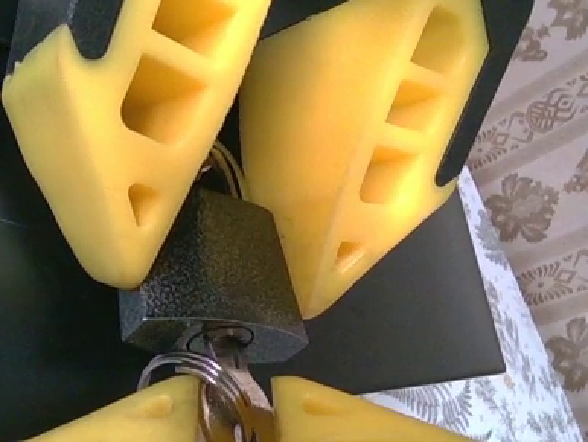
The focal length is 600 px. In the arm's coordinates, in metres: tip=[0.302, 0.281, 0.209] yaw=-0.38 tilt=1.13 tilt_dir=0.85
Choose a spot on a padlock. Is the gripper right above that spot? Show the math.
Padlock: at (214, 290)
Spot straight below the gripper: (237, 406)
Gap right in the picture ≈ -0.010 m
Gap up in the picture ≈ 0.014 m
Picture right, in the arm's axes = (cos(yaw), sin(yaw)) = (cos(-0.38), sin(-0.38)) = (0.929, -0.371)
Picture up, in the arm's axes = (-sin(yaw), cos(yaw)) = (0.371, 0.929)
Move = gap right · picture right + gap up · picture up = -0.010 · (0.929, -0.371) + 0.014 · (0.371, 0.929) = (-0.004, 0.017) m
New position = tip + move = (0.302, 0.281) + (-0.004, 0.017) = (0.298, 0.298) m
Length of the move = √((-0.004)² + 0.017²) = 0.017 m
Lined up (within 0.02 m)? 0.017 < 0.02, so yes
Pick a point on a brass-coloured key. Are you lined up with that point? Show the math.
Brass-coloured key: at (236, 422)
Spot straight below the gripper: (237, 406)
Gap right in the picture ≈ -0.003 m
Gap up in the picture ≈ -0.003 m
Picture right, in the arm's axes = (cos(yaw), sin(yaw)) = (cos(-0.38), sin(-0.38)) = (0.929, -0.371)
Picture up, in the arm's axes = (-sin(yaw), cos(yaw)) = (0.371, 0.929)
Move = gap right · picture right + gap up · picture up = -0.003 · (0.929, -0.371) + (-0.003) · (0.371, 0.929) = (-0.004, -0.002) m
New position = tip + move = (0.302, 0.281) + (-0.004, -0.002) = (0.298, 0.279) m
Length of the move = √((-0.004)² + (-0.002)²) = 0.004 m
Lined up (within 0.02 m)? 0.004 < 0.02, so yes
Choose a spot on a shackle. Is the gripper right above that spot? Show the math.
Shackle: at (226, 172)
Spot straight below the gripper: (237, 406)
Gap right in the picture ≈ 0.001 m
Gap up in the picture ≈ 0.047 m
Picture right, in the arm's axes = (cos(yaw), sin(yaw)) = (cos(-0.38), sin(-0.38)) = (0.929, -0.371)
Picture up, in the arm's axes = (-sin(yaw), cos(yaw)) = (0.371, 0.929)
Move = gap right · picture right + gap up · picture up = 0.001 · (0.929, -0.371) + 0.047 · (0.371, 0.929) = (0.018, 0.043) m
New position = tip + move = (0.302, 0.281) + (0.018, 0.043) = (0.320, 0.324) m
Length of the move = √(0.018² + 0.043²) = 0.047 m
Lined up (within 0.02 m)? 0.047 ≥ 0.02, so no
